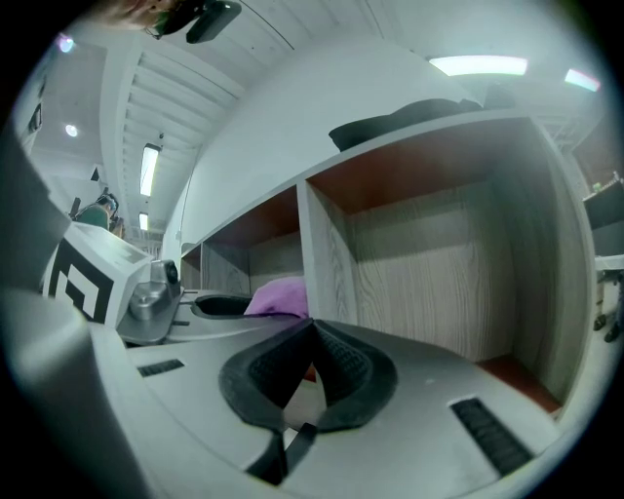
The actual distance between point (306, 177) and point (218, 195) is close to 70.5 cm.
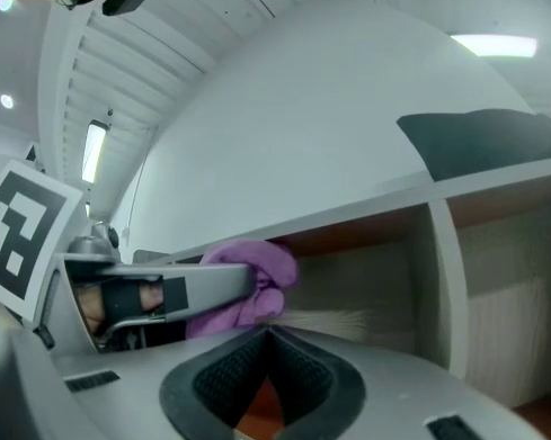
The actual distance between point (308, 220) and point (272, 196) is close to 22.1 cm.
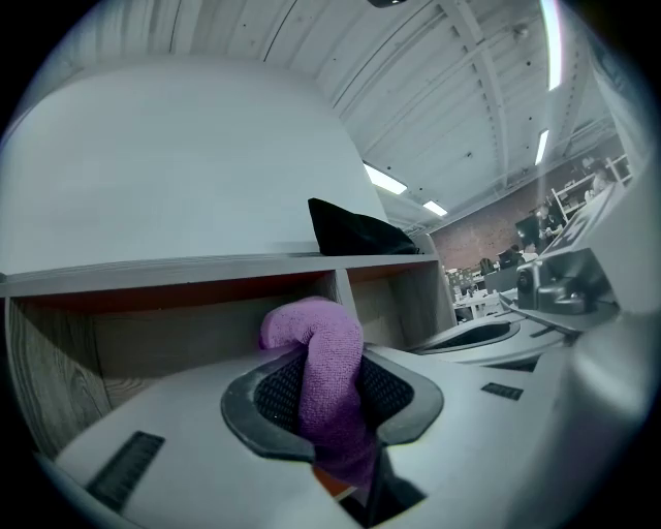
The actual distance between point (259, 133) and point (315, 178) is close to 19.6 cm.
